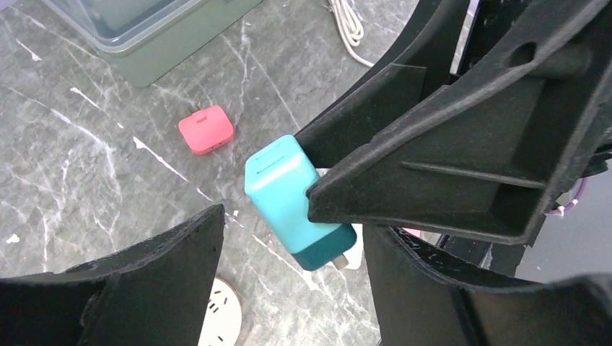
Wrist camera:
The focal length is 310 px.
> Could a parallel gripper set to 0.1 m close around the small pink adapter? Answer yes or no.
Yes.
